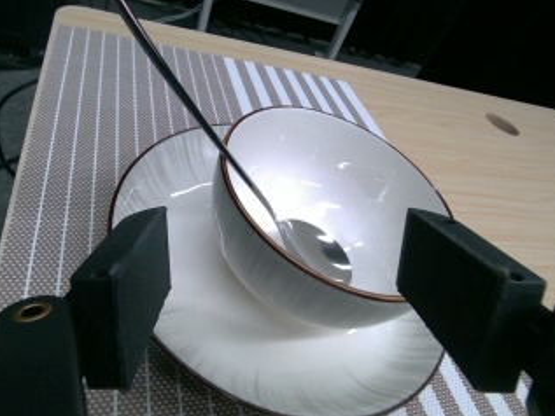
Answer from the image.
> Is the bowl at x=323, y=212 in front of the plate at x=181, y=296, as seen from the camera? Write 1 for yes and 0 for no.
0
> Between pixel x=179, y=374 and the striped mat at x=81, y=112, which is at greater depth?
striped mat at x=81, y=112
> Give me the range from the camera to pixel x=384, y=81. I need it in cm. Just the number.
49
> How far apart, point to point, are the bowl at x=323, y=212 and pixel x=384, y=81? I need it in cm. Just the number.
34
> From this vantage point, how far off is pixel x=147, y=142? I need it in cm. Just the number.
26
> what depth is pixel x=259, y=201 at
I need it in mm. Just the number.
172
